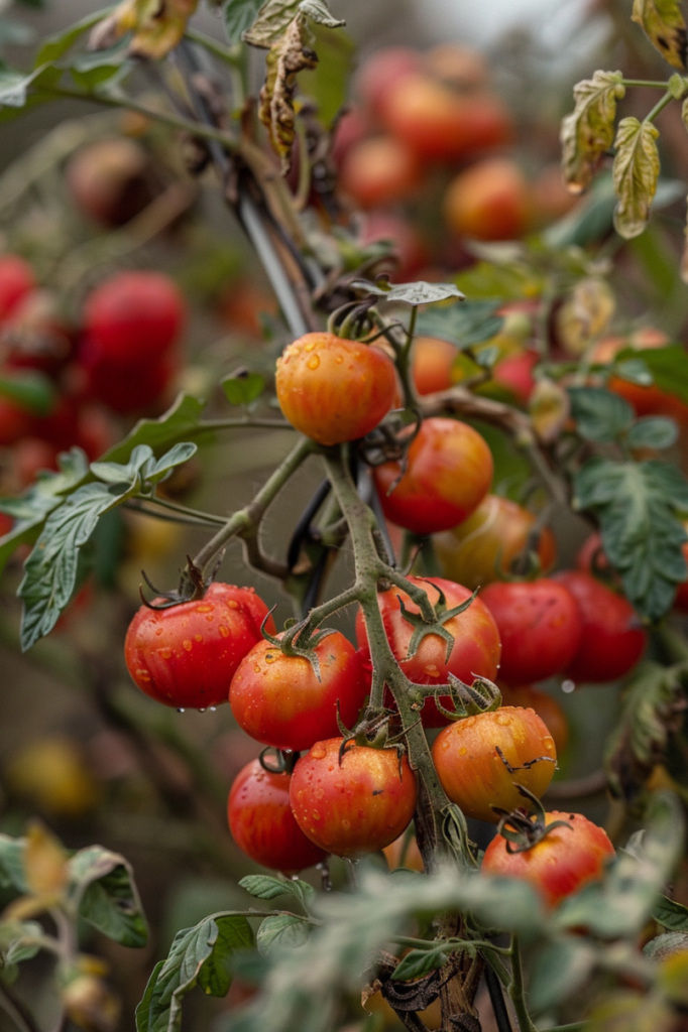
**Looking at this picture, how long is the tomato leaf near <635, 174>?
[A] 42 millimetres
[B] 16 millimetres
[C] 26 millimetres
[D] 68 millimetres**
A

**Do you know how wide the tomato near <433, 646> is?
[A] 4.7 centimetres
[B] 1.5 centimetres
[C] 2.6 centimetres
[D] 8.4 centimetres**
A

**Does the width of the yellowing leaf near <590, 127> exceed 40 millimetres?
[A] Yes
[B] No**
B

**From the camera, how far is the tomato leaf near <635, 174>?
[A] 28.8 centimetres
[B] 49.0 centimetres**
B

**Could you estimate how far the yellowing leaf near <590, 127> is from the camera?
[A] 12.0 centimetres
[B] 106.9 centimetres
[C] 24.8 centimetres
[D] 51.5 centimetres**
D

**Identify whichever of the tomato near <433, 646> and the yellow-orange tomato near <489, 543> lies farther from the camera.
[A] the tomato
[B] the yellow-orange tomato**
B

